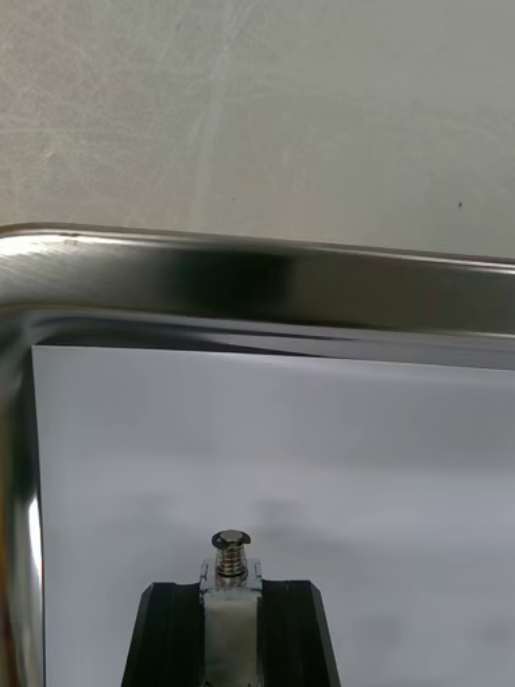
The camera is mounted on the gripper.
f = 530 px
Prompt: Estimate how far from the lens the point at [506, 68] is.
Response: 10.2 centimeters

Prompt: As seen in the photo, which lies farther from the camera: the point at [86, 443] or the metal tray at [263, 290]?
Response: The point at [86, 443]

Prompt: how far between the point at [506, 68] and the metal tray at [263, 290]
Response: 6.9 centimeters

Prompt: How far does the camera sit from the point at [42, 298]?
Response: 7.7 centimeters

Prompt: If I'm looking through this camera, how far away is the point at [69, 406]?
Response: 10.8 centimeters

